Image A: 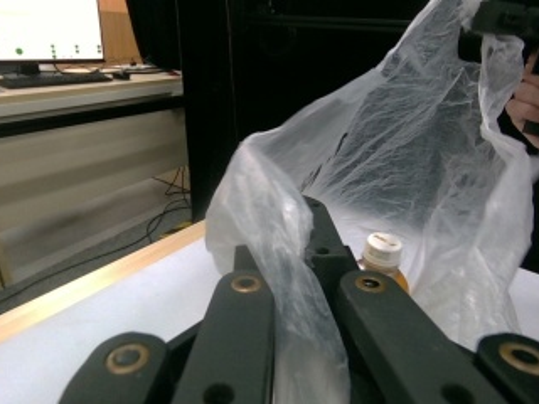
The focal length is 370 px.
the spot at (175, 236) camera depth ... 0.64 m
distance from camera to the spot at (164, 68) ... 2.04 m
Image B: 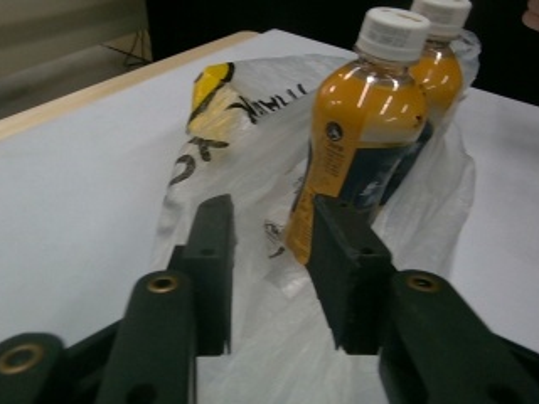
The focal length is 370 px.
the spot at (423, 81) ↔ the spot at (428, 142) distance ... 0.05 m
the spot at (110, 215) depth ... 0.28 m
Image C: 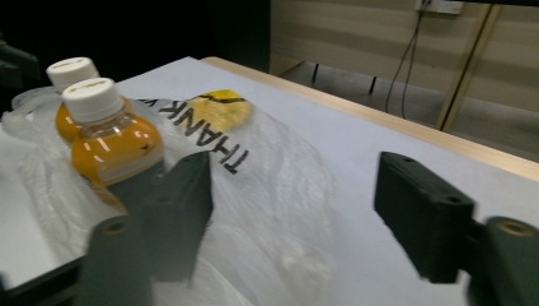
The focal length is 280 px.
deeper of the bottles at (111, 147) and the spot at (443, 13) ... the spot at (443, 13)
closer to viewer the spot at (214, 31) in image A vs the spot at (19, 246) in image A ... the spot at (214, 31) in image A
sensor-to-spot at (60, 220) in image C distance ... 0.30 m
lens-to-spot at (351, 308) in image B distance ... 0.08 m
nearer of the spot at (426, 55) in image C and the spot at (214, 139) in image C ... the spot at (214, 139) in image C
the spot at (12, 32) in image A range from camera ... 1.46 m
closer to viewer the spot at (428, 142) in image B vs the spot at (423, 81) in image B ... the spot at (423, 81) in image B
